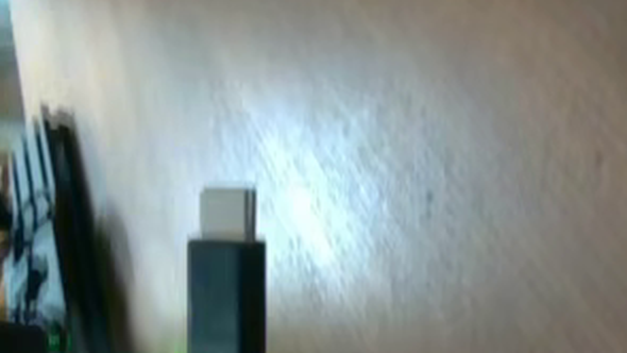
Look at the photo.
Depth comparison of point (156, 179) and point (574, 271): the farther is point (156, 179).
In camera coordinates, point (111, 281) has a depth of 0.38 m.
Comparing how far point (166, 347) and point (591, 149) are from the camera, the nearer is point (591, 149).
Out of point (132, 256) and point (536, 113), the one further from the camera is point (132, 256).
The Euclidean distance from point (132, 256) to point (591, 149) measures 0.25 m.
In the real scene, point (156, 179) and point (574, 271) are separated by 0.24 m, point to point.
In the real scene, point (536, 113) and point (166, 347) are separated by 0.21 m, point to point.
